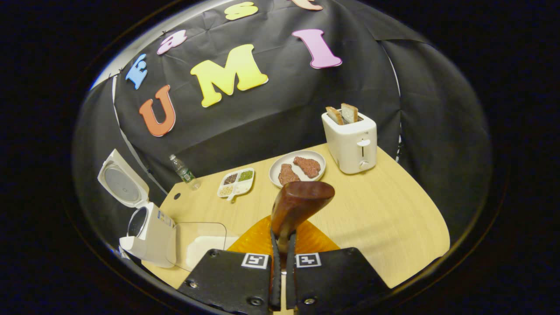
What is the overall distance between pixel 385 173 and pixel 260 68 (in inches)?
27.46

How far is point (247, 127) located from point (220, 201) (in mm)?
399

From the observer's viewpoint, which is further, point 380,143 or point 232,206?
point 380,143

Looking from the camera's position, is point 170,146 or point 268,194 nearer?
point 268,194

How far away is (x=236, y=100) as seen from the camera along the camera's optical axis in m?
0.588

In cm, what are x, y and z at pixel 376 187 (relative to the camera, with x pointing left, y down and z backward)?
(-26.1, 8.5, -31.5)

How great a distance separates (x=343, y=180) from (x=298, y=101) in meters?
0.446

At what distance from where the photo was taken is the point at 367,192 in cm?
31.8

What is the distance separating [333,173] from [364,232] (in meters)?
0.237

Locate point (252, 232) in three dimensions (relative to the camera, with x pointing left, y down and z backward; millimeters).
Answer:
(23, 67, -100)

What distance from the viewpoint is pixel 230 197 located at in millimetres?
459

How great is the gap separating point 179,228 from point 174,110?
675mm

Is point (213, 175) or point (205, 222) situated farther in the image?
point (213, 175)

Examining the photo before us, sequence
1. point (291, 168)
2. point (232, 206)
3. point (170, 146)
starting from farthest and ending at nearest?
point (170, 146)
point (291, 168)
point (232, 206)

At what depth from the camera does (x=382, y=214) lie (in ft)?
0.803

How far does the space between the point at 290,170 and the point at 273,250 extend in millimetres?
418

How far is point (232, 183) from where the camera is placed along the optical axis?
1.771 feet

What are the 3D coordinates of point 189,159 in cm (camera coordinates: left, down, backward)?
(54.3, -1.0, -70.8)

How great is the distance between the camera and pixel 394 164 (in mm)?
344

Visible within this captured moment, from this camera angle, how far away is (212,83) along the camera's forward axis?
0.537m

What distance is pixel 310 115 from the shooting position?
63.7 centimetres

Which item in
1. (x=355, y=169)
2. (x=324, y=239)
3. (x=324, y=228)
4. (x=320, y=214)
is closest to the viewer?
(x=324, y=239)

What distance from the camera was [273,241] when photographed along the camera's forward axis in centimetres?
8.7
